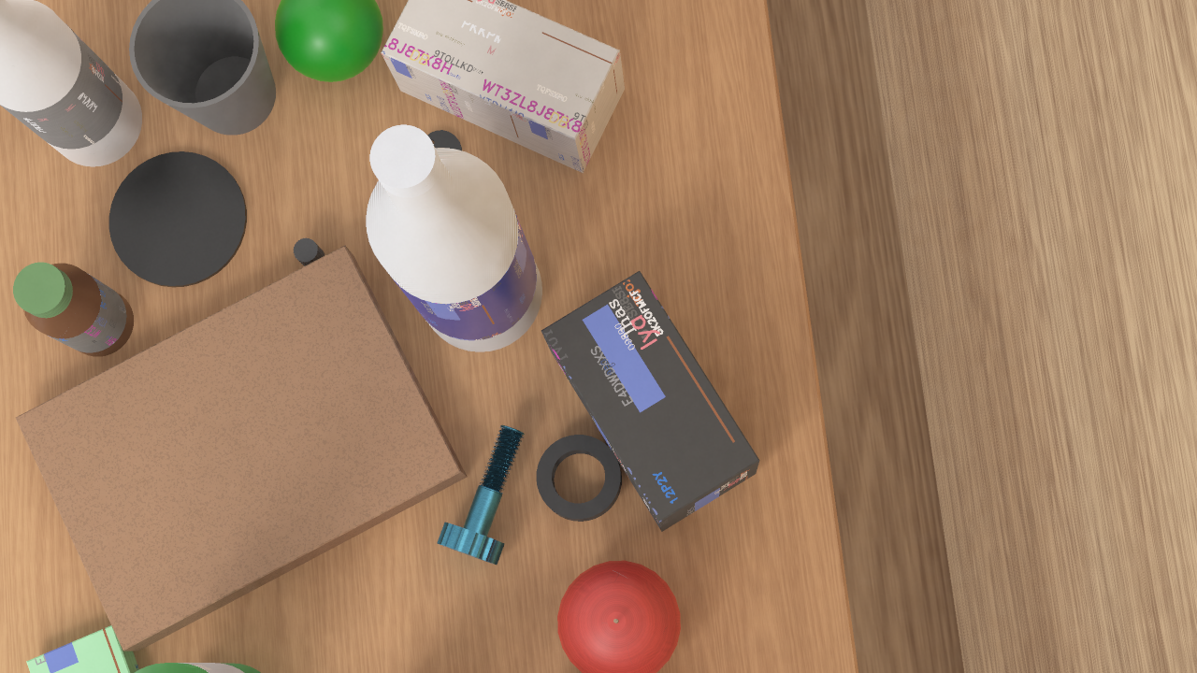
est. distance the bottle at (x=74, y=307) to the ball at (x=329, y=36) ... 22.1 centimeters
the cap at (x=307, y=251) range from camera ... 109.8 centimeters
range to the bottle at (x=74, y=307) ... 103.5 centimeters
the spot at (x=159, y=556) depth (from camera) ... 106.3 centimeters
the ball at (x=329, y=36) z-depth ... 108.2 centimeters
